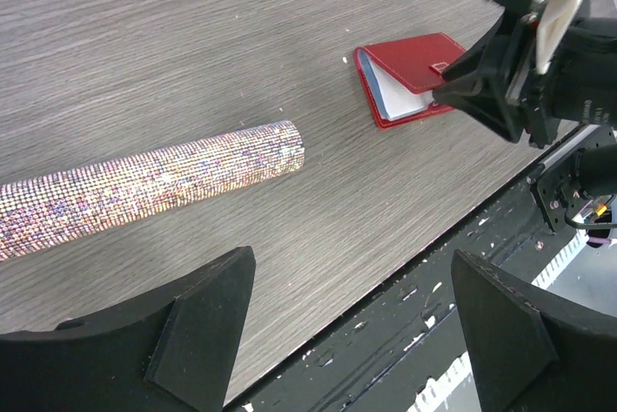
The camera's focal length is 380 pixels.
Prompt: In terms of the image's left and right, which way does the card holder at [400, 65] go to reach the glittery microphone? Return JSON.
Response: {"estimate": "left"}

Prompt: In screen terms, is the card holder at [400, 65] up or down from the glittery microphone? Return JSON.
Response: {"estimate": "up"}

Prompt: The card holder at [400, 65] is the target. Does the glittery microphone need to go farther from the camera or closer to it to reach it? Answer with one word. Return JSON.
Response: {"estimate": "farther"}

